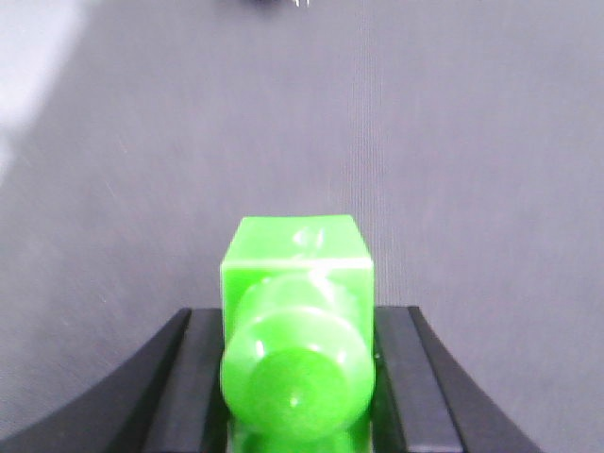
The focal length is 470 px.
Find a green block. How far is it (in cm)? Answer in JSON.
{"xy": [298, 375], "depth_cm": 8.7}
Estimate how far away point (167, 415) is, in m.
0.081
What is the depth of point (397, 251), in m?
0.333
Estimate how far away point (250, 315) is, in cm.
8.8
